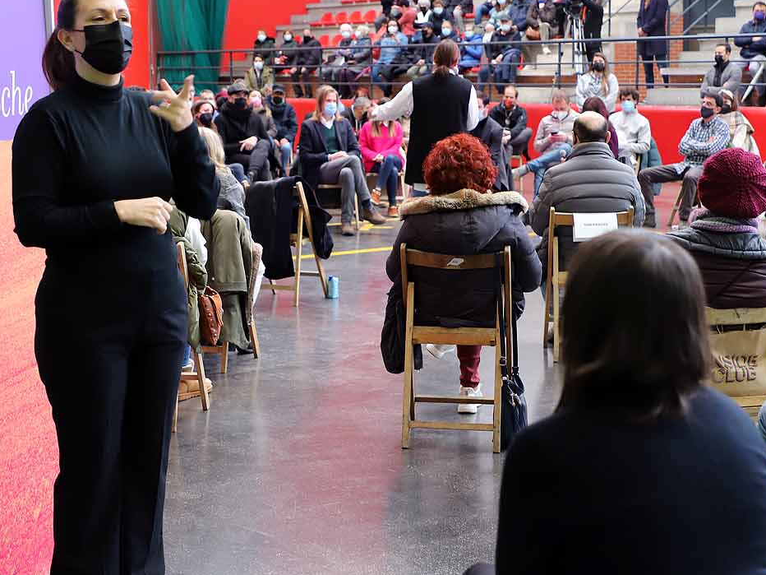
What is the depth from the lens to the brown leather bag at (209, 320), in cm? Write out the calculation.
Opposite edges: (208, 286), (213, 346)
Physical span across the line of sight: about 24.1 cm
Span in the image = sqrt((213 - 208)^2 + (346 - 286)^2) = 60 px
Focal length: about 1160 px
Distance from the camera = focal length * physical span / span in the image = 1160 * 24.1 / 60 = 465.9 cm
